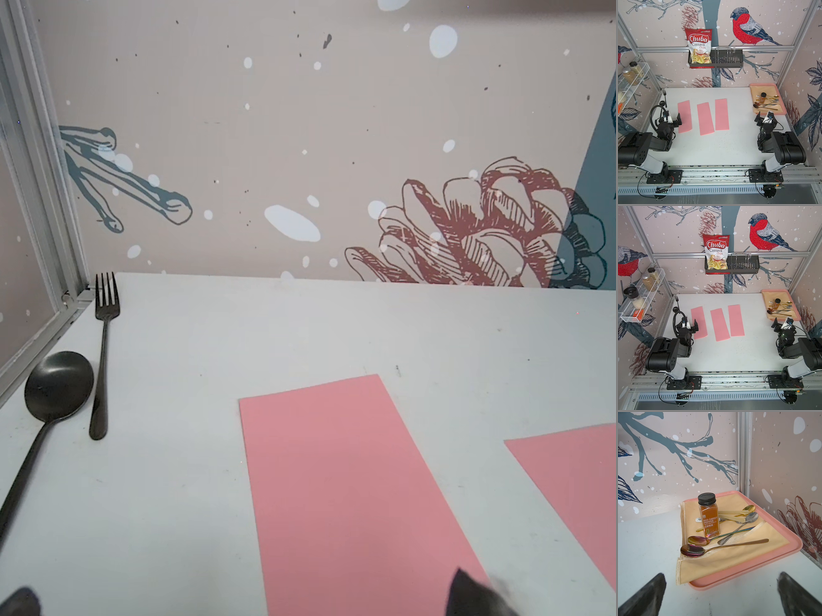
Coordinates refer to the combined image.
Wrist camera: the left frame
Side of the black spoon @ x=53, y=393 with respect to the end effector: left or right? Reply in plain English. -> To reach the black spoon @ x=53, y=393, the hand has to go left.
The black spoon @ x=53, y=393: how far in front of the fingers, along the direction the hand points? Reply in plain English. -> Projected onto the approach axis, the distance from the fingertips to the black spoon @ x=53, y=393 comes to 20.2 cm.
